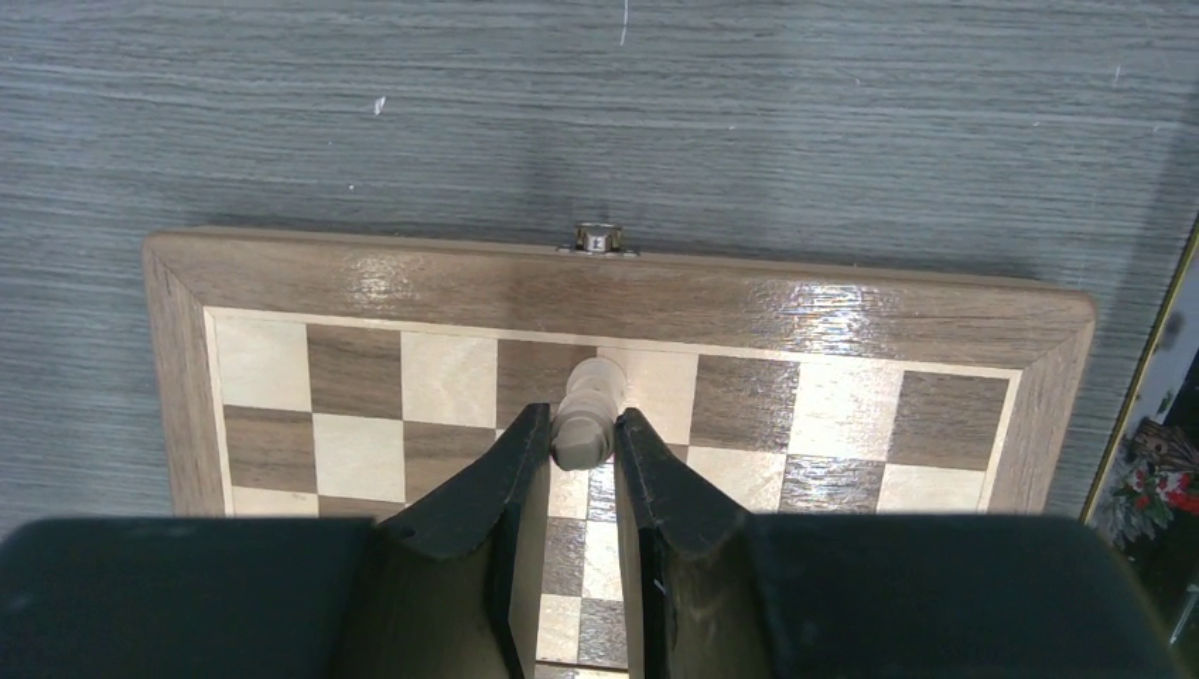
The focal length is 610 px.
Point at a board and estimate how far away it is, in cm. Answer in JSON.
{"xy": [856, 389], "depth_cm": 18.4}
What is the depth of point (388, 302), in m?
0.187
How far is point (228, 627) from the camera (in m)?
0.030
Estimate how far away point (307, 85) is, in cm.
19.6
